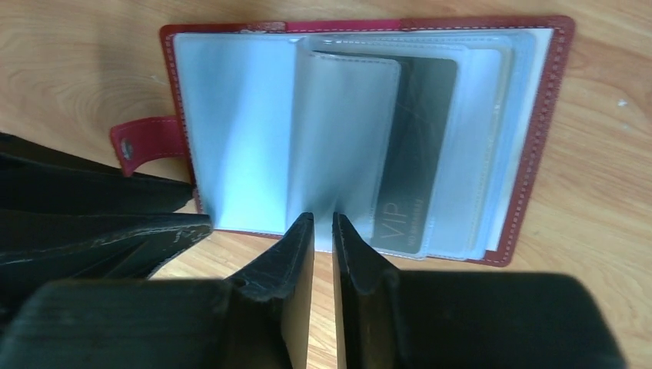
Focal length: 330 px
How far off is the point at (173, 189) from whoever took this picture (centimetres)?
Around 16.2 centimetres.
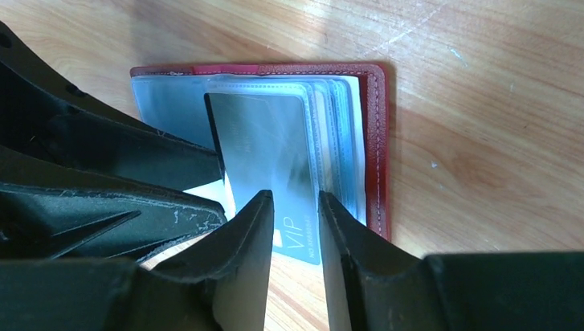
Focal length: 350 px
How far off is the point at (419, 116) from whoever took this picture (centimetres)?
Around 12.2 centimetres.
